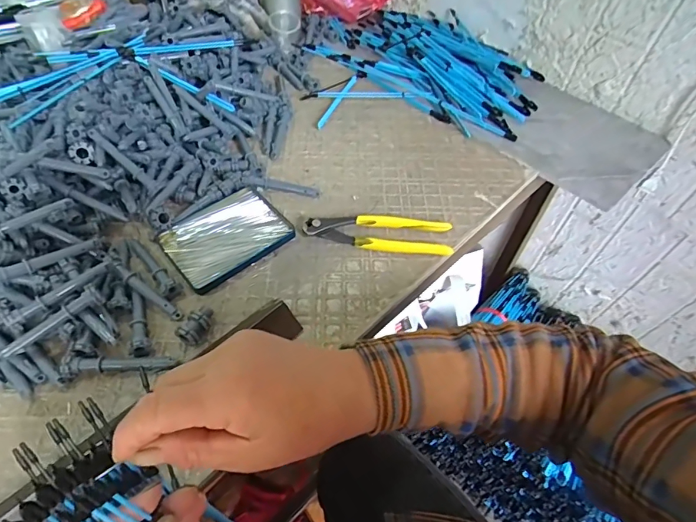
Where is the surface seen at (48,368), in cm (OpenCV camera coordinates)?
(-26.8, 9.6, 38.3)

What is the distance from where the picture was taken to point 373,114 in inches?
25.15

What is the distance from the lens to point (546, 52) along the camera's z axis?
66.4 cm

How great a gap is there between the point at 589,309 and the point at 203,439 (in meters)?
0.850

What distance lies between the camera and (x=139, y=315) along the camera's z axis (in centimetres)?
41.2

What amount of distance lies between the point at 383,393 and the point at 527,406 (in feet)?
0.330

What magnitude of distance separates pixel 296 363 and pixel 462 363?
106 mm

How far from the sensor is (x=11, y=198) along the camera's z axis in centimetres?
43.3

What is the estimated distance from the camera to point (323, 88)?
2.203ft

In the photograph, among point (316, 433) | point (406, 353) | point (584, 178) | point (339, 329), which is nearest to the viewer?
point (316, 433)

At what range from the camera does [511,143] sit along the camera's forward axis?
595mm

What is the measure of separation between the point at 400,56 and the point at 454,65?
0.089m

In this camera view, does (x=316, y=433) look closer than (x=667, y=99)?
Yes

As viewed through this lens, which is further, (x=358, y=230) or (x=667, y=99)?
(x=667, y=99)

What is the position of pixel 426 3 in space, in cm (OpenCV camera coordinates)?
(13.9, -45.6, 76.0)

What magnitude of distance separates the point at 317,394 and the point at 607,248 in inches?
27.87

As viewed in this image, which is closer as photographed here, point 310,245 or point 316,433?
point 316,433

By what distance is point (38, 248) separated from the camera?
437 mm

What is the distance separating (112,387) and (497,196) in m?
0.467

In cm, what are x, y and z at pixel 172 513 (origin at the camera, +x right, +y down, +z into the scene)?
(-10.8, 15.6, 26.5)

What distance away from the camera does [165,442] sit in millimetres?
216

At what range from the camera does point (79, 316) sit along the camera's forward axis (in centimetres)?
39.2

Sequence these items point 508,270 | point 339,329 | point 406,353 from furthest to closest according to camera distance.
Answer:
point 508,270 → point 339,329 → point 406,353
